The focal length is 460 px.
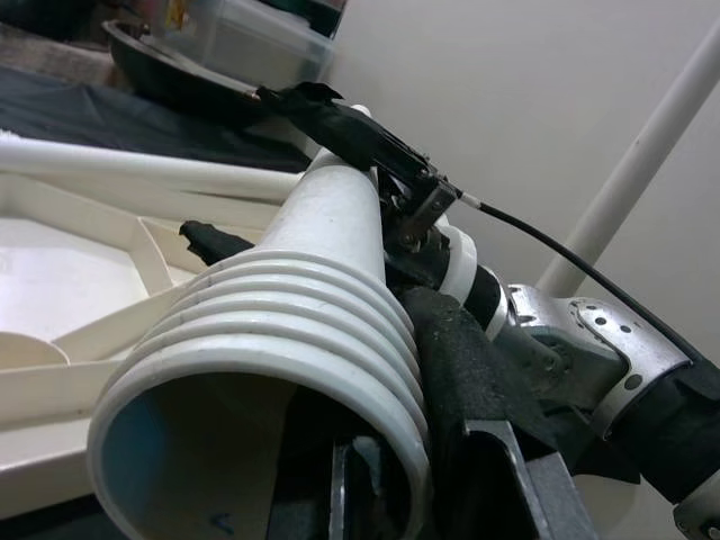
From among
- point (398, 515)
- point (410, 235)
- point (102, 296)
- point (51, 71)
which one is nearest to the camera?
point (398, 515)

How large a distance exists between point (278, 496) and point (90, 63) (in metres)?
0.98

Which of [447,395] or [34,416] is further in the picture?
[34,416]

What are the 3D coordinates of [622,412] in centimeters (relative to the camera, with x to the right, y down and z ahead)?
(13.2, 7.2, 23.3)

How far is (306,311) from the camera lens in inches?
2.38

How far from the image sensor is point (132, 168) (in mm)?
406

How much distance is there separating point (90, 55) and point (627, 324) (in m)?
0.94

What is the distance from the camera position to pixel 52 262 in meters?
0.33

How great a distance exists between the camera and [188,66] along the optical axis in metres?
0.78

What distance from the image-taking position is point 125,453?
0.07 m

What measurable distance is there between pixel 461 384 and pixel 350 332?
17mm

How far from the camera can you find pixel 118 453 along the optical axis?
66 millimetres

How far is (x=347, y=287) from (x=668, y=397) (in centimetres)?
22.2

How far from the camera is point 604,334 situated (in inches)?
9.51

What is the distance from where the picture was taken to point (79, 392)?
0.716 ft

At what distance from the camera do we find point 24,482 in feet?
0.60

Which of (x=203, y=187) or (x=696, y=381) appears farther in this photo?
(x=203, y=187)

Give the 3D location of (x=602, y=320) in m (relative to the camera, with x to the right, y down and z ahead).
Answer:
(0.130, 0.027, 0.249)

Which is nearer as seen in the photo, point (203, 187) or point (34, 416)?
point (34, 416)

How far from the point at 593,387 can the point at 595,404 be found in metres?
0.01

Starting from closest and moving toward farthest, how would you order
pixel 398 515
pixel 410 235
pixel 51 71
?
pixel 398 515 < pixel 410 235 < pixel 51 71

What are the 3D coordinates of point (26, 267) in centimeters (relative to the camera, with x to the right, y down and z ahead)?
(-23.0, -0.2, 31.1)
